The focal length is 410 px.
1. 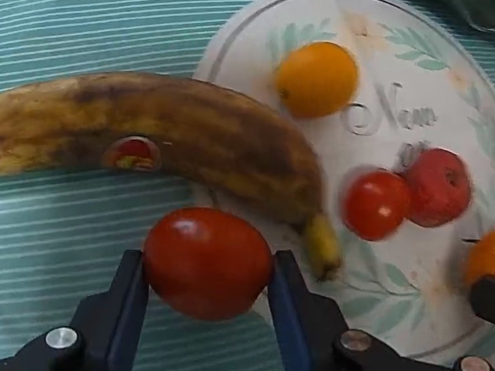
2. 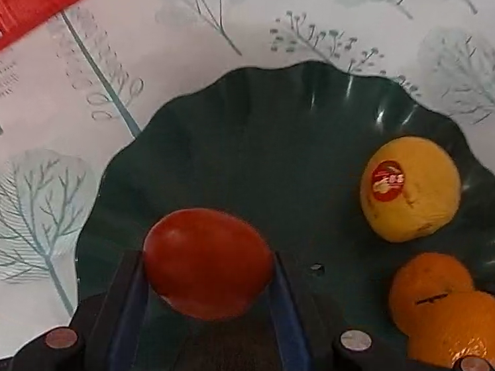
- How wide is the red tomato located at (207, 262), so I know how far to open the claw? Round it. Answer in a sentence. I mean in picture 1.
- The real width of the red tomato located at (207, 262) is roughly 4 centimetres.
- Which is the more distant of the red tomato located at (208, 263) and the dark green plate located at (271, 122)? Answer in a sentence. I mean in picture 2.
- Ranking the red tomato located at (208, 263) and the dark green plate located at (271, 122) by depth, the farther comes out as the dark green plate.
